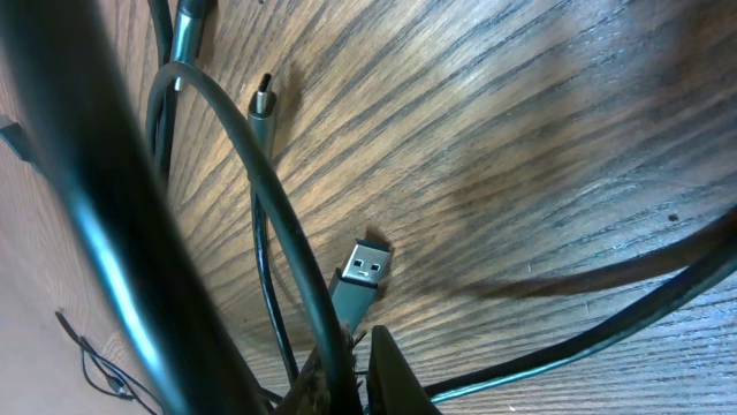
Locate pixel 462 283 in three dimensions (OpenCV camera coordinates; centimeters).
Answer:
(2.9, 2.3, 11.3)

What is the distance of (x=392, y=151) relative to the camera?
102 millimetres

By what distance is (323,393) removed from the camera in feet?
0.198

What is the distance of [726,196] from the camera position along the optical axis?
0.223ft

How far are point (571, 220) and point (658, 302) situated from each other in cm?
2.6

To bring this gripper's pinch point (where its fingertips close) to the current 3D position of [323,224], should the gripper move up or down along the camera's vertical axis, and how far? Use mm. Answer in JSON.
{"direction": "up", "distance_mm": 28}

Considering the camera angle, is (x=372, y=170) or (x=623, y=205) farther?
(x=372, y=170)

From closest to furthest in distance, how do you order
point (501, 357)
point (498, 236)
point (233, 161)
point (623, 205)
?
point (623, 205) → point (498, 236) → point (501, 357) → point (233, 161)

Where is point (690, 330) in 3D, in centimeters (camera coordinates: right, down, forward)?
(7.4, 2.8, 8.4)

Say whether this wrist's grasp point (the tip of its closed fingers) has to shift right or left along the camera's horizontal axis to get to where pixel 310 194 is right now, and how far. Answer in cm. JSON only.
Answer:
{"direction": "left", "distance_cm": 1.9}

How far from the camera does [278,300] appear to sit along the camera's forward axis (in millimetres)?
179

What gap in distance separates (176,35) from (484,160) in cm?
10.1

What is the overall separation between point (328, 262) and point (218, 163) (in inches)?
2.33

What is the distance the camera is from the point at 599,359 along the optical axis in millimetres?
100

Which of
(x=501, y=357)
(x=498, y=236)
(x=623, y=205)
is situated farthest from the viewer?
(x=501, y=357)

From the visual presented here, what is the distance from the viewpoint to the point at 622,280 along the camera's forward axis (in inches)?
3.39

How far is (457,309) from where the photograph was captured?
119 millimetres

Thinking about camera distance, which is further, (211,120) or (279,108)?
(211,120)

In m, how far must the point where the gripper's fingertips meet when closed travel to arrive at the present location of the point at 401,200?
0.040

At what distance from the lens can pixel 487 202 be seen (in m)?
0.094

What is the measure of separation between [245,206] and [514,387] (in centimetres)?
12.0

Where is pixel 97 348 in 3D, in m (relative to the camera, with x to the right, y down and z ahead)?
(-0.443, 0.236, 0.611)

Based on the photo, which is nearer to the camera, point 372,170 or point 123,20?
point 372,170

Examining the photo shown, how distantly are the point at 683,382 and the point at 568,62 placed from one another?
0.084 meters

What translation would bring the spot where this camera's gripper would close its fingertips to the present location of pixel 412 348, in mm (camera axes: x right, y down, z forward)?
(19, 20, 49)

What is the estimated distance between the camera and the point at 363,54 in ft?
0.300
